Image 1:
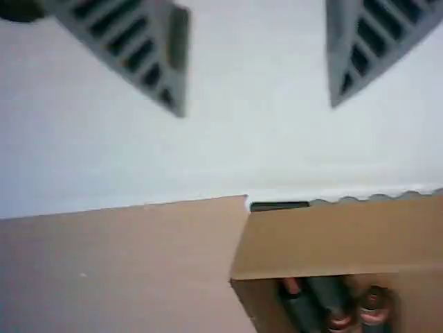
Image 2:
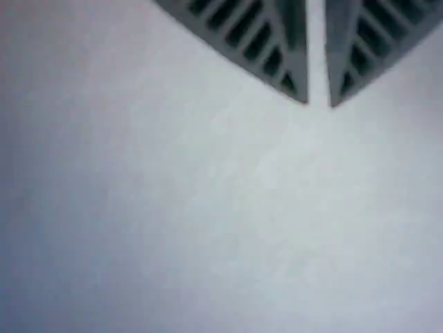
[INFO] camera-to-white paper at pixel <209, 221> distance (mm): 169
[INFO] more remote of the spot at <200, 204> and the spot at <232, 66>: spot at <232, 66>
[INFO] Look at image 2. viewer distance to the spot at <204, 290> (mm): 157
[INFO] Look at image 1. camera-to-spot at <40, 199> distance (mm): 231
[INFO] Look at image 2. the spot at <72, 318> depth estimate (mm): 150
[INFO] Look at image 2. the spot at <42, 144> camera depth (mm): 179
